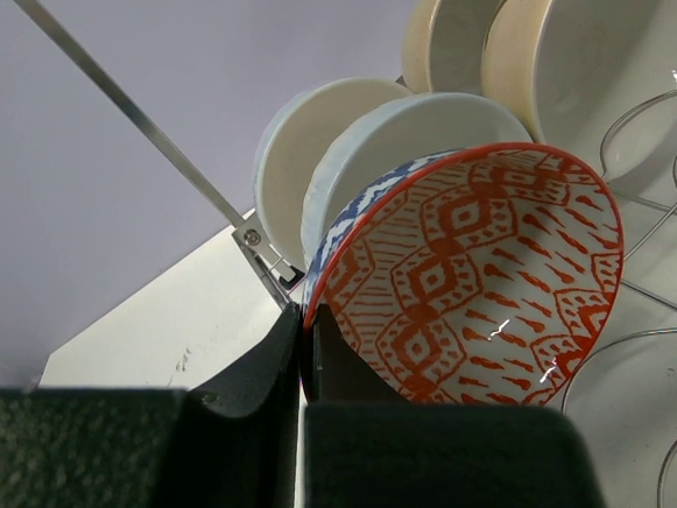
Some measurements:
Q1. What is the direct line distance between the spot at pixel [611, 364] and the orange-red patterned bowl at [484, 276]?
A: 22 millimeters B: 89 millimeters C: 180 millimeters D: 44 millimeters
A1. B

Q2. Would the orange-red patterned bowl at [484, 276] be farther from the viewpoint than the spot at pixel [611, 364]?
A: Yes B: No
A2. B

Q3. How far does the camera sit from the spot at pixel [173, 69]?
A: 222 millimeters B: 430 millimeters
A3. B

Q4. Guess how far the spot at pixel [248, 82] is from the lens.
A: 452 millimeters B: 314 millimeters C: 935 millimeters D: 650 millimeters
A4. A

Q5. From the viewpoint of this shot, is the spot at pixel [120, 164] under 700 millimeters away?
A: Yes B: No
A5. A

